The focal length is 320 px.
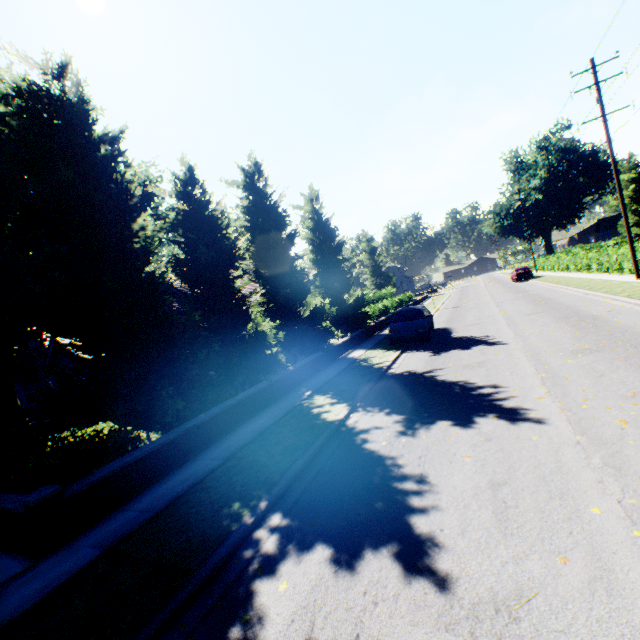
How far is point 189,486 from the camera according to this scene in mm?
6258

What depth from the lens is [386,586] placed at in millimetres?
3203

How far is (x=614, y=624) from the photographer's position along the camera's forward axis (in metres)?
2.41

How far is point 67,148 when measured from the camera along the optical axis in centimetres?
805

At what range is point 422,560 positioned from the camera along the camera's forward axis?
339 centimetres

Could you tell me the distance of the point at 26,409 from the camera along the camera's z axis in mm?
7133

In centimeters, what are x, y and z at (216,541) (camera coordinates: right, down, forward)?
(-142, 304, 439)

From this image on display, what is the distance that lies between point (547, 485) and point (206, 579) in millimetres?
4337

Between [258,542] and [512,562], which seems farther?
[258,542]

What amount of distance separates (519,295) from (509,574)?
84.7ft

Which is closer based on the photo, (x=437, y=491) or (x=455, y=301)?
(x=437, y=491)

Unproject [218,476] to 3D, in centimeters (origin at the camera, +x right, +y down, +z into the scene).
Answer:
(-202, 311, 636)

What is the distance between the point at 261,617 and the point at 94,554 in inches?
129

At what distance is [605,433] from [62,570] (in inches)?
323

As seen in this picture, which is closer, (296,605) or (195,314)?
(296,605)

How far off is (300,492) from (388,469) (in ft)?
4.93

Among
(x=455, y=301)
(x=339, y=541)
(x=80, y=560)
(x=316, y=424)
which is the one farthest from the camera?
(x=455, y=301)

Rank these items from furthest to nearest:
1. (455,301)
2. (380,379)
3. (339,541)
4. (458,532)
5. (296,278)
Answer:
(455,301) > (296,278) > (380,379) > (339,541) > (458,532)

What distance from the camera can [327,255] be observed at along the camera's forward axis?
20.5 meters

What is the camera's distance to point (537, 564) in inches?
119

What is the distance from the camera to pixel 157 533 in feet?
16.2

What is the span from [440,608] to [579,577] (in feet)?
4.09

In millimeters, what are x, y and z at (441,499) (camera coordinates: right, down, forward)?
(1612, 2382, 4246)
